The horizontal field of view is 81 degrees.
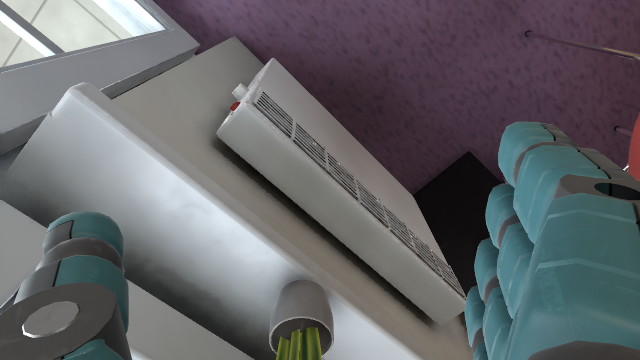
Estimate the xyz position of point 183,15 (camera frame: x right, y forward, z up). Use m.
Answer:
(-0.441, 1.213, 0.532)

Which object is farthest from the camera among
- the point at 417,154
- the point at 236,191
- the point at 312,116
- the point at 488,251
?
the point at 417,154

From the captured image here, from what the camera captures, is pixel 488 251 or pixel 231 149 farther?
pixel 231 149

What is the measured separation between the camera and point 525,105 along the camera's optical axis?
4.493 feet

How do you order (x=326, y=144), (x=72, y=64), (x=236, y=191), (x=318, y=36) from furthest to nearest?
(x=318, y=36) → (x=326, y=144) → (x=72, y=64) → (x=236, y=191)

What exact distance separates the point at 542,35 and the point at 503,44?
0.119 meters

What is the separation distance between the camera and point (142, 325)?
39.2 centimetres

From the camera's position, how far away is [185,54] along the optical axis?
1.061m

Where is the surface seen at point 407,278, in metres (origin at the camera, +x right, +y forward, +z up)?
(0.167, 0.715, -0.188)

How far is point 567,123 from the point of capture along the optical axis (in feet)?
4.604

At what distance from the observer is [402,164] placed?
4.798 feet

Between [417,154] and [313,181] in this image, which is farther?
[417,154]

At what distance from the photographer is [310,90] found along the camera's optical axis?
1.328m

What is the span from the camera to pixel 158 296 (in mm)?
477

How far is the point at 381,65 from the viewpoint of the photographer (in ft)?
4.251

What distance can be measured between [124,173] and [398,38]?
108.5 cm

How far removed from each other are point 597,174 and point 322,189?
0.533 meters

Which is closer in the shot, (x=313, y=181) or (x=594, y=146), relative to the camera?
(x=313, y=181)

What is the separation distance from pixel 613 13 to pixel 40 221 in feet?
5.360

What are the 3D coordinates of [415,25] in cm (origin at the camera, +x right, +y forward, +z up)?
(31.6, 124.1, 51.1)

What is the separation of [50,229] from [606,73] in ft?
5.476

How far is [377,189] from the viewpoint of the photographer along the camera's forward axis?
0.840m

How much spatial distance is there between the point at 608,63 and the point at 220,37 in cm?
134.0
